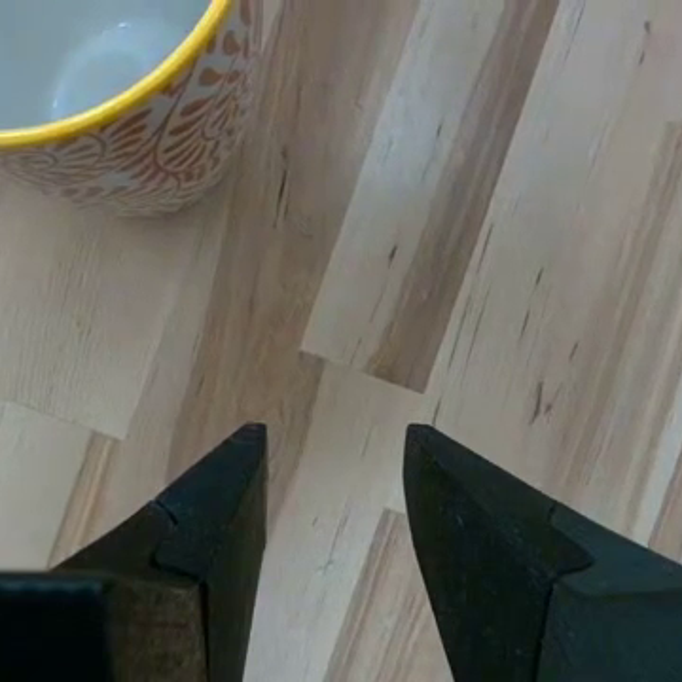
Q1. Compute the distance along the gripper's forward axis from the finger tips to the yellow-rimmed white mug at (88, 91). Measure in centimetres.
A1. about 12.2 centimetres

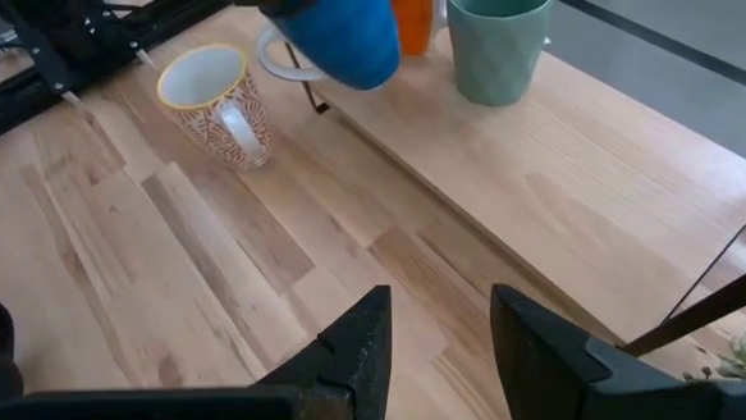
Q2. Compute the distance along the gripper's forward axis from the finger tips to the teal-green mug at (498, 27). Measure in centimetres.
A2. about 25.9 centimetres

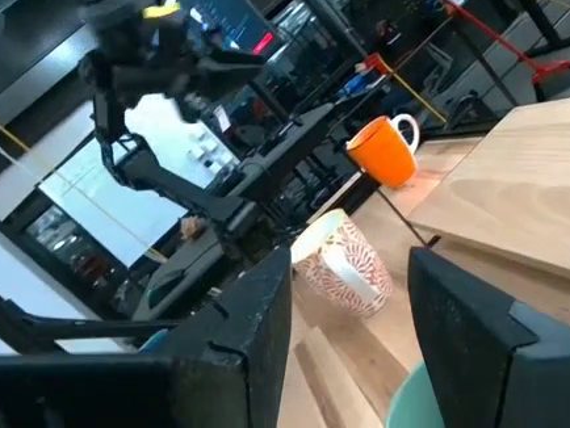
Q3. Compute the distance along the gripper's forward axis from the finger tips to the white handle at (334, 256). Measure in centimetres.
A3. about 29.6 centimetres

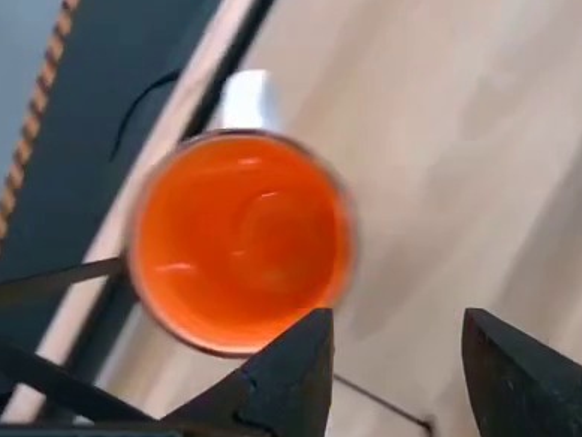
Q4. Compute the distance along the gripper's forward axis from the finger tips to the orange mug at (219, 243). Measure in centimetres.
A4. about 9.5 centimetres

